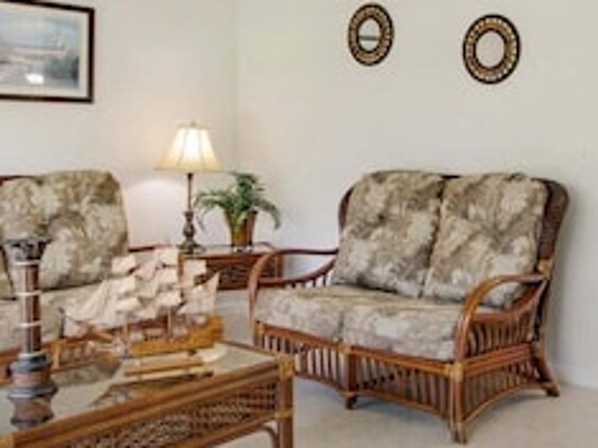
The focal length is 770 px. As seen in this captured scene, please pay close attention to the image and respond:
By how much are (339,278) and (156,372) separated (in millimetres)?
1669

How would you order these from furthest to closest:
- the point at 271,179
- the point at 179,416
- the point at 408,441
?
1. the point at 271,179
2. the point at 408,441
3. the point at 179,416

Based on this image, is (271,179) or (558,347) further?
(271,179)

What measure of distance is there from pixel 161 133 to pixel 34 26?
3.33 feet

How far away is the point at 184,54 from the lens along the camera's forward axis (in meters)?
5.45

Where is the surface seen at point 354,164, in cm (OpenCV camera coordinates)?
(37, -39, 491)

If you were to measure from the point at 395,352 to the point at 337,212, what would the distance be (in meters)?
1.78

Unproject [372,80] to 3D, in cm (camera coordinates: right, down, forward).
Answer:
(46, -89, 473)

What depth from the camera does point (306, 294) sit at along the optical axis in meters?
3.93

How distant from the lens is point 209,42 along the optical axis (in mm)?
5558

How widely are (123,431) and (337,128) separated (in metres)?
2.88

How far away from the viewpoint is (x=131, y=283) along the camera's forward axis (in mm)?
2798

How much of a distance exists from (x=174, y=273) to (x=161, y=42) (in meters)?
2.89

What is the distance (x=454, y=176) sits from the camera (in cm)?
419

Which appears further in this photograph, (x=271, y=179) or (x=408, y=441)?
(x=271, y=179)

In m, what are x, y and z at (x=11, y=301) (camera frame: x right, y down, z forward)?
(-1.33, 0.34, 4.14)

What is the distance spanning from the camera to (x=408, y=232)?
13.4 feet

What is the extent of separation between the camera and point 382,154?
4.72m

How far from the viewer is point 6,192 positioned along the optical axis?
4.46m

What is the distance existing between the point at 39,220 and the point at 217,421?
7.00ft

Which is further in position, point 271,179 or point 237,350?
point 271,179

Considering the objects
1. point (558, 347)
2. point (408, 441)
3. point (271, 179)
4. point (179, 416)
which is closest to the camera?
point (179, 416)

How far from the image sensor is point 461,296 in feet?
12.3
